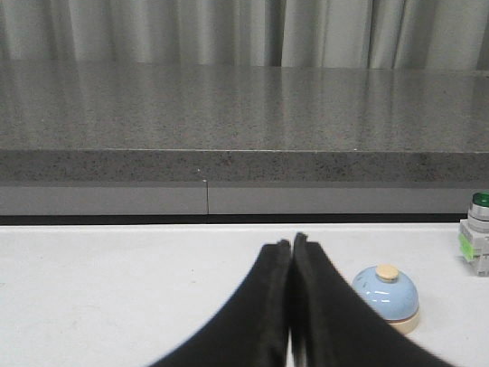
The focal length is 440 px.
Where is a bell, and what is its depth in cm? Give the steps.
Pixel: (386, 296)
Edge pixels: (366, 268), (417, 319)
Span in pixels = sqrt((417 - 366)^2 + (319 - 268)^2) = 72 px
True span ≈ 6.1 cm
Distance from the camera = focal length * true span / span in pixels = 440 * 6.1 / 72 = 37.3 cm
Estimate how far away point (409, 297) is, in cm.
37.9
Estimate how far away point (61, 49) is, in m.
1.107
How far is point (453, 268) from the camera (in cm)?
47.0
